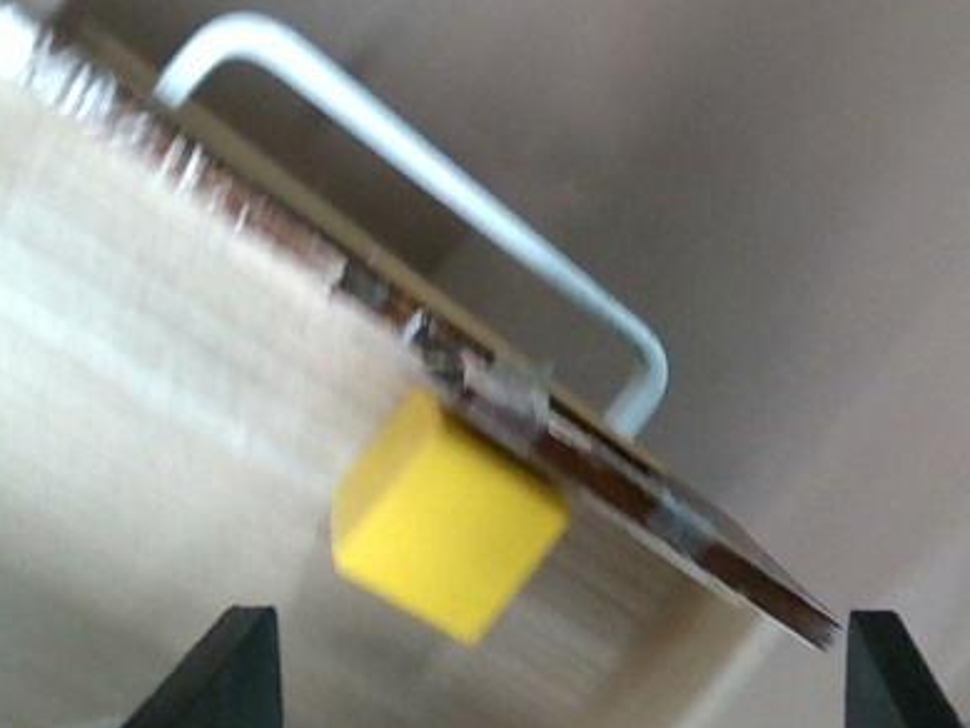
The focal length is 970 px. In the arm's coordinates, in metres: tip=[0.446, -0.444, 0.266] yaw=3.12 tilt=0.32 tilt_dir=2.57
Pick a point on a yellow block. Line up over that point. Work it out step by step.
Yellow block: pixel (445, 519)
Spot straight below the gripper: (475, 423)
Gap right in the image ≈ -0.009 m
Gap up in the image ≈ -0.032 m
Image right, in the arm's axes = (cos(yaw), sin(yaw)) = (cos(3.12), sin(3.12)) = (-1.000, 0.022)
Image up, in the arm's axes = (-sin(yaw), cos(yaw)) = (-0.022, -1.000)
Move = gap right × image right + gap up × image up = -0.009 × (-1.000, 0.022) + (-0.032) × (-0.022, -1.000) = (0.010, 0.032) m
Goal = tip + move = (0.446, -0.444) + (0.010, 0.032) = (0.456, -0.412) m
Length of the move = √(0.010² + 0.032²) = 0.034 m
Lined up before moving (within 0.02 m)? 0.034 ≥ 0.02, so no
